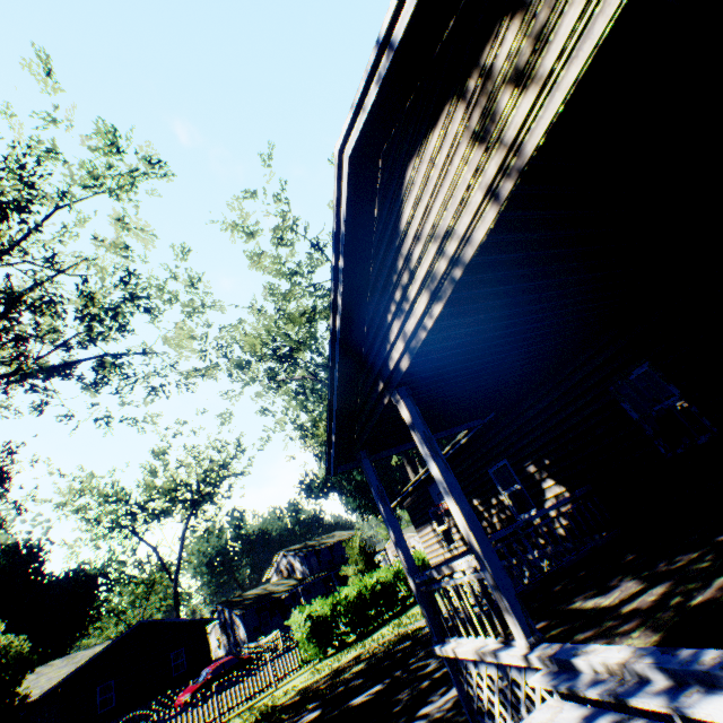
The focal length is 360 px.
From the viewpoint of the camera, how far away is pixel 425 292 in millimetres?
4398

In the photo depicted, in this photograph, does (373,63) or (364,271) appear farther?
(364,271)

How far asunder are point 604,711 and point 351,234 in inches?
218

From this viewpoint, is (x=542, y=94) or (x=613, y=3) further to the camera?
(x=542, y=94)

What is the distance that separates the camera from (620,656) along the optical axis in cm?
295

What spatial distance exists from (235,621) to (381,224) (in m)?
51.7

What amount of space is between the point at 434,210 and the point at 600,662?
445 centimetres

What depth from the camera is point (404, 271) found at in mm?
4707

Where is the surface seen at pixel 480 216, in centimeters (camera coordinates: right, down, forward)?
(112, -137, 341)

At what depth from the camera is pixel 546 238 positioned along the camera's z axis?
12.6 feet

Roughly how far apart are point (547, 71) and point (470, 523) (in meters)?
4.60

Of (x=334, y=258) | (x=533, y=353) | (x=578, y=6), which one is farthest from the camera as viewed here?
(x=533, y=353)

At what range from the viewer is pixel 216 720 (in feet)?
47.1

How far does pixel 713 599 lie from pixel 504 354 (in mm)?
3760

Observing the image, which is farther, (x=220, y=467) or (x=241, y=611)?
(x=220, y=467)

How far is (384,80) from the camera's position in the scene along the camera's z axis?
3523 millimetres

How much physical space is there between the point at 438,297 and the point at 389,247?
48.0 inches

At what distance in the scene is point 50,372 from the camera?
11.9 metres

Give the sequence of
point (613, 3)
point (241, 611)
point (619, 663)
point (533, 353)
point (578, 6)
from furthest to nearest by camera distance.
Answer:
1. point (241, 611)
2. point (533, 353)
3. point (619, 663)
4. point (578, 6)
5. point (613, 3)

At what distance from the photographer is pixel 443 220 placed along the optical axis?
388cm

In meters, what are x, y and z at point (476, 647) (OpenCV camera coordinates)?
(1.53, 3.82, 4.82)

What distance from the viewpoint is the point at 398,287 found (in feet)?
16.2

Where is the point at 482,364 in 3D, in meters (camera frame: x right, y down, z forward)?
(2.07, 0.05, 6.17)
